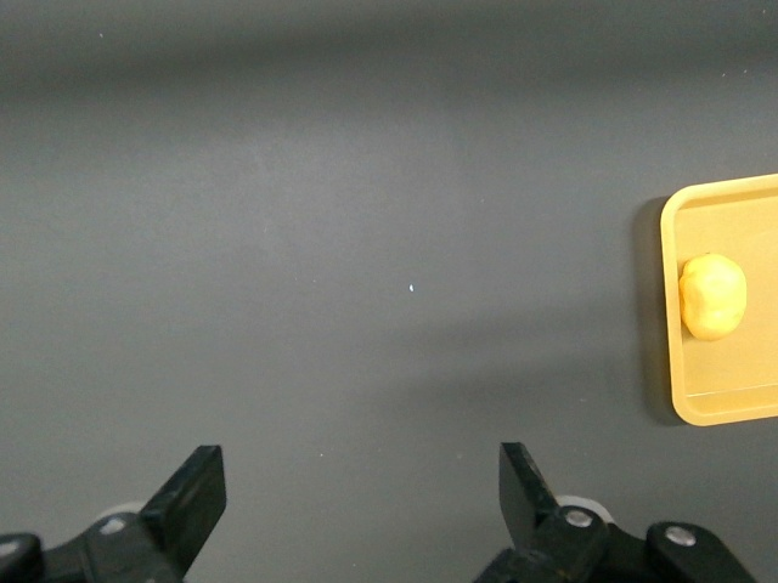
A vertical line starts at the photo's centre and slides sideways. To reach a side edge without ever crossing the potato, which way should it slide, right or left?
left
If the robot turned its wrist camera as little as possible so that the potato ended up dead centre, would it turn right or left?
right
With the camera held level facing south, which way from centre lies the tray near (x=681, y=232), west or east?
west
